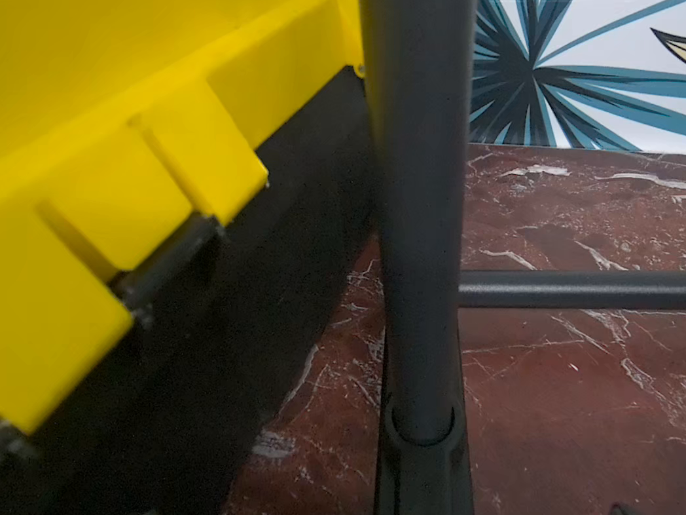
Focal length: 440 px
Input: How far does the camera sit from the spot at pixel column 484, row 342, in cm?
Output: 23.6 centimeters
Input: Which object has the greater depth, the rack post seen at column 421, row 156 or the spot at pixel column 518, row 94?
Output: the spot at pixel column 518, row 94
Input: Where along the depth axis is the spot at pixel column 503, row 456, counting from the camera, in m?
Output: 0.190 meters
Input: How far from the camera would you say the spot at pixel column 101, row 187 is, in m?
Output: 0.086 meters
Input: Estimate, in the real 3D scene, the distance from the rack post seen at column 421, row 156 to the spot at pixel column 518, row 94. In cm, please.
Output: 36.6 centimeters
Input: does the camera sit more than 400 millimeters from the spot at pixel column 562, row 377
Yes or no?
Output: no
